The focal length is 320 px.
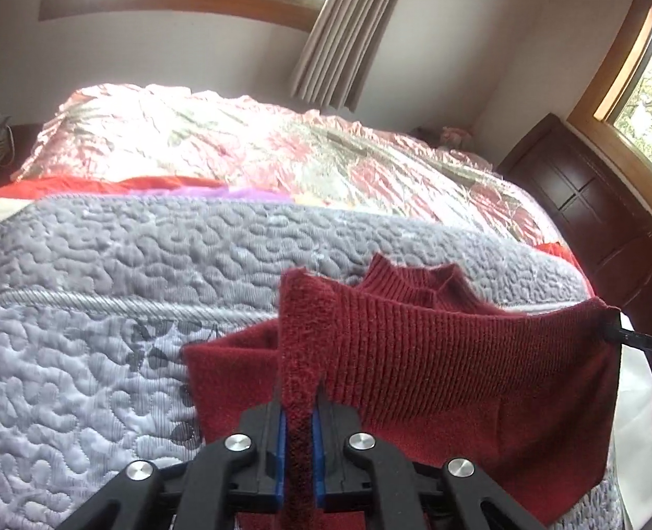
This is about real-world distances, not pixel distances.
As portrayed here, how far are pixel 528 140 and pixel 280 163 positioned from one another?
1.425 meters

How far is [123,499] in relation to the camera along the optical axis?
0.044 meters

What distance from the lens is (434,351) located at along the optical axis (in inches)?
6.84

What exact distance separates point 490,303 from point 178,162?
2.426ft

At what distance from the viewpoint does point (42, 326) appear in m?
0.184

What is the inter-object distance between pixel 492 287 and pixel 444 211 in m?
0.680

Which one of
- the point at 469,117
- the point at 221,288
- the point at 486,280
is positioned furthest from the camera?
the point at 469,117

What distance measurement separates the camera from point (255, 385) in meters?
0.229

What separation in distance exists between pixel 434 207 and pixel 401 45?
1.038m

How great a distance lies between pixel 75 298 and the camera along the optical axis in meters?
0.212

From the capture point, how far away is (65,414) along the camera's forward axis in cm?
16.0

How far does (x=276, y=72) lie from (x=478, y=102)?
1320 mm

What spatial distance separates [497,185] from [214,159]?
3.661 feet

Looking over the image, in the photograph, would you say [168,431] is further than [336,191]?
No

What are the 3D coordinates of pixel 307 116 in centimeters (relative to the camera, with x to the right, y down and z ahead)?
(-6.1, -56.6, 112.3)

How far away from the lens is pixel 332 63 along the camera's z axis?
134.7cm

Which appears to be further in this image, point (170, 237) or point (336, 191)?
point (336, 191)

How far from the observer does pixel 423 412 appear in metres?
0.168

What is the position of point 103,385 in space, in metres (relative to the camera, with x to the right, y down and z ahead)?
(-0.170, 0.090, 0.189)

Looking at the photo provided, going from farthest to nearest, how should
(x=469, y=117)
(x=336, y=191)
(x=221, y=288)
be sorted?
1. (x=469, y=117)
2. (x=336, y=191)
3. (x=221, y=288)

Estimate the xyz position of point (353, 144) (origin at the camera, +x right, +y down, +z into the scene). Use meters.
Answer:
(0.102, -0.429, 1.087)

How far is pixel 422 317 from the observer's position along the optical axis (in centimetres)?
17.6

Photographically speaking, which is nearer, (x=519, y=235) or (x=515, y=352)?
(x=515, y=352)
